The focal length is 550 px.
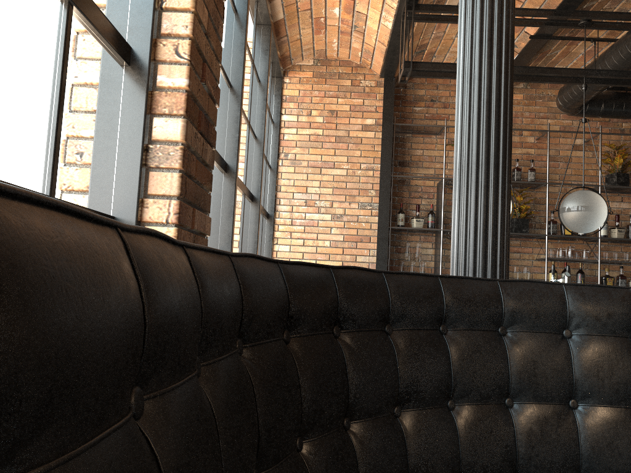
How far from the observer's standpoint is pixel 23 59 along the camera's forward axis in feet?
3.95

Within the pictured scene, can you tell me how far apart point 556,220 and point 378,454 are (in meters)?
5.88

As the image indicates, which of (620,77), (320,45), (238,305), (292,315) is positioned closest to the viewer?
(238,305)

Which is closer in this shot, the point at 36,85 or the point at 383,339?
the point at 383,339

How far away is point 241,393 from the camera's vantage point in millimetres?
666

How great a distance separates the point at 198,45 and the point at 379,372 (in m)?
1.32

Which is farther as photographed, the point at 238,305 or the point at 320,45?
the point at 320,45

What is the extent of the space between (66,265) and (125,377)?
0.09 metres

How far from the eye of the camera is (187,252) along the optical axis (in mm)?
586

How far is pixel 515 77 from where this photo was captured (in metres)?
4.48

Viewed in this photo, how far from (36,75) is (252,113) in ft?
11.1

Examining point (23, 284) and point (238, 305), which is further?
point (238, 305)

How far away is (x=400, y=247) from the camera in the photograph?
6290mm

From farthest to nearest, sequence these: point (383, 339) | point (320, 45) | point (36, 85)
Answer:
point (320, 45)
point (36, 85)
point (383, 339)

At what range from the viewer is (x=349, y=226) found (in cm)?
591

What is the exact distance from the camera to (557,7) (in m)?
4.39

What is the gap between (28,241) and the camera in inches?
10.1

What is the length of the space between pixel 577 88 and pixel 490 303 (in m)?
4.64

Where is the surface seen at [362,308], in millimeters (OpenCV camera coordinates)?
(98, 149, 1133)

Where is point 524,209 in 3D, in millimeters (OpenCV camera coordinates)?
(2288, -300, 5976)

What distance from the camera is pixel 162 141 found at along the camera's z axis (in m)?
1.79

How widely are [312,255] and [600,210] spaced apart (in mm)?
2841

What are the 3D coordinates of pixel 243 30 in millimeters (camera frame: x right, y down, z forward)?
(-471, -1341, 3554)
